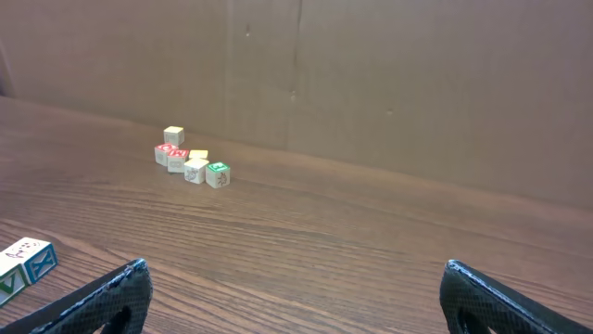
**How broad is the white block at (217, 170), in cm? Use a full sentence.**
The estimated width of the white block at (217, 170) is 3.8 cm.

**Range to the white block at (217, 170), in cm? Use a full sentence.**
The white block at (217, 170) is at a depth of 47.6 cm.

